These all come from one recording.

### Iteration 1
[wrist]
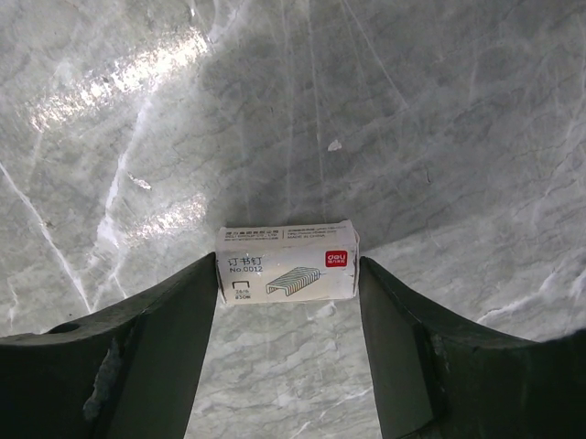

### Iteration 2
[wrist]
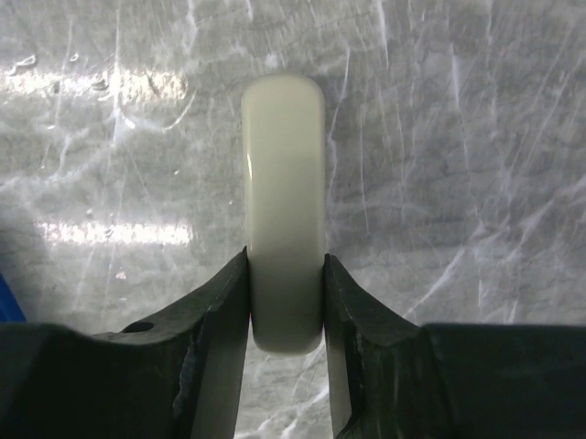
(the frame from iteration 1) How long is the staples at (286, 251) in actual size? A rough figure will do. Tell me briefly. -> Looks like 2 inches.
